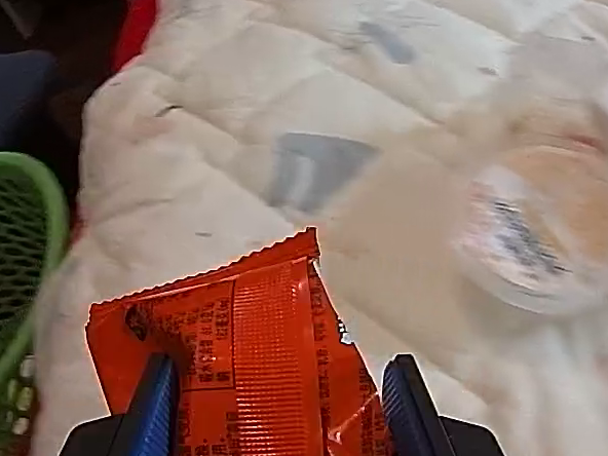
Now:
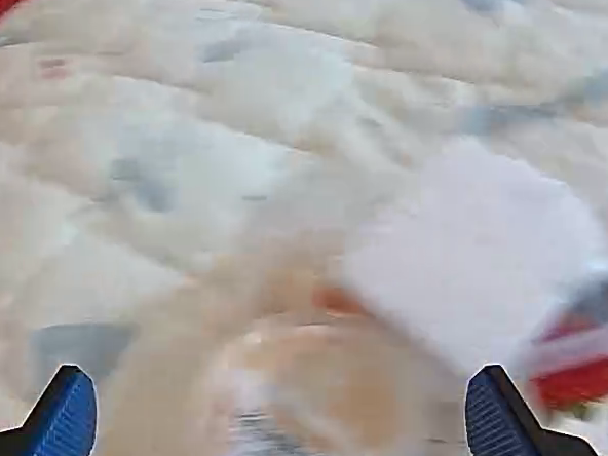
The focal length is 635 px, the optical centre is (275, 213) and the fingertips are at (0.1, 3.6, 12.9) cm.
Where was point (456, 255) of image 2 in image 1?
out of view
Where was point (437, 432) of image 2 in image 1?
out of view
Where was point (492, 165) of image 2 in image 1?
out of view
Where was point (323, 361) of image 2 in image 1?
[566, 176]
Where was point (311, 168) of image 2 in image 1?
[537, 60]
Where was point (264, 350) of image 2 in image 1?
[519, 158]
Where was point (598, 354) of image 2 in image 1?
out of view
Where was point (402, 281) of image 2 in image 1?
out of view
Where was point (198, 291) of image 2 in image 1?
[437, 131]
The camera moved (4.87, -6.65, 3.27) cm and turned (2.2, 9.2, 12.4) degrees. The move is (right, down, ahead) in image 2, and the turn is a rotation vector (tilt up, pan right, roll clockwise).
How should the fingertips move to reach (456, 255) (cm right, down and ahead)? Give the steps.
In image 1: out of view, so can't triangulate
Estimated depth ≈ 16.6 cm
Right of the camera ≈ 4.9 cm
Down from the camera ≈ 1.1 cm
Offset = (right, down, depth) − fingertips = (4.9, 1.1, 16.6) − (0.1, 3.6, 12.9) = (4.8, -2.5, 3.7) cm
Between the fingers? no
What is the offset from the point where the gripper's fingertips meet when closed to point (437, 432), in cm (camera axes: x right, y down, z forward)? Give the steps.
In image 1: out of view, so can't triangulate
Estimated depth ≈ 19.6 cm
Right of the camera ≈ 5.3 cm
Down from the camera ≈ 7.2 cm
Offset = (right, down, depth) − fingertips = (5.3, 7.2, 19.6) − (0.1, 3.6, 12.9) = (5.2, 3.6, 6.7) cm
Between the fingers? no
